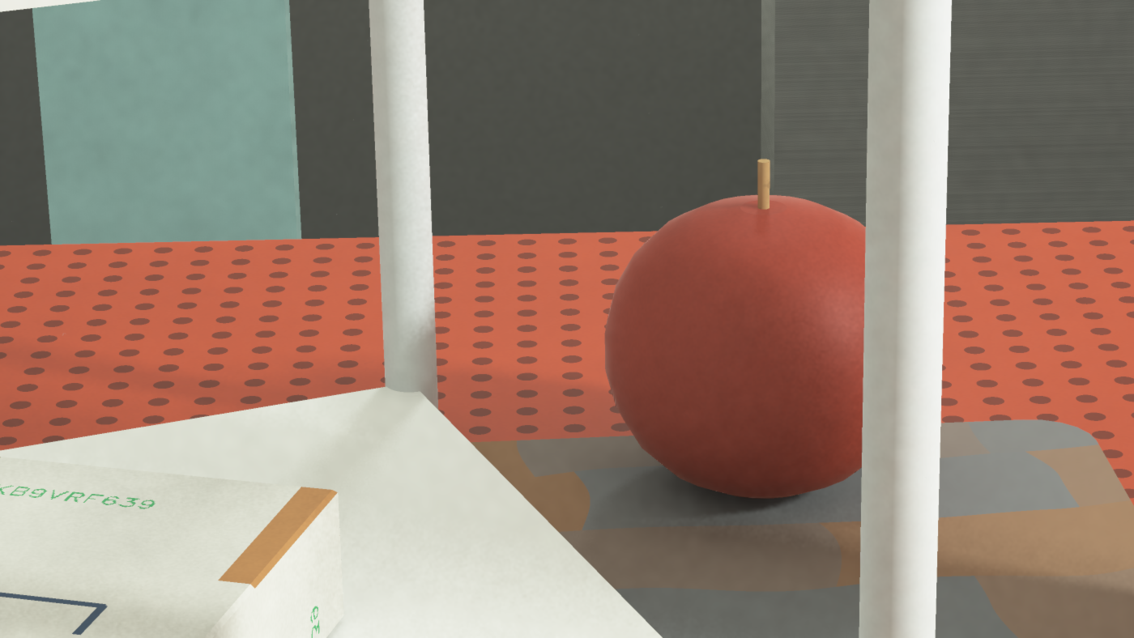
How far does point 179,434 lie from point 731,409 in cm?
12.5

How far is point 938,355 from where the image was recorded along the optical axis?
1.495 feet

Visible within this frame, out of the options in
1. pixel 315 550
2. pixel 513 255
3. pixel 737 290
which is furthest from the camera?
pixel 513 255

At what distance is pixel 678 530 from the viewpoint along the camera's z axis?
25.08 inches

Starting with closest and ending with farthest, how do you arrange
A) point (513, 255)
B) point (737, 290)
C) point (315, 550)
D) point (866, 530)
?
point (866, 530) < point (315, 550) < point (737, 290) < point (513, 255)

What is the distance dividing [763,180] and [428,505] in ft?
0.315

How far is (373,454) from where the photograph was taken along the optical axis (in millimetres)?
652

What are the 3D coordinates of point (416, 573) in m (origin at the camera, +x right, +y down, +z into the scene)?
(-0.029, 0.049, 0.597)

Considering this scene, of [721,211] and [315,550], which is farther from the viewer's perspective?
[721,211]

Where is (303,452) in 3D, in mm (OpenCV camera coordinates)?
(-56, 28, 654)

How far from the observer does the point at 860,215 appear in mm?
3264

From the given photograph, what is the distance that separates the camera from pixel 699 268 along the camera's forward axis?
62.5 cm

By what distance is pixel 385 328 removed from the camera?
0.682 meters

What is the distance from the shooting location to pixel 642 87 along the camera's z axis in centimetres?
387.9

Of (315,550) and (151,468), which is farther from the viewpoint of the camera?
(151,468)

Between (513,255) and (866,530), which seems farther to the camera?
(513,255)

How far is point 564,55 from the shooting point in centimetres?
402.6

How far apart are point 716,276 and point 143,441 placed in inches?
5.20

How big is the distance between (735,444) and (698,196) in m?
2.853

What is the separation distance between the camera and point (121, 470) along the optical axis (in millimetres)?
579

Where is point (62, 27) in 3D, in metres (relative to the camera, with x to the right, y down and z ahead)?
(-0.419, -0.243, 2.557)

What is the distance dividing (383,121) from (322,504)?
0.415 feet
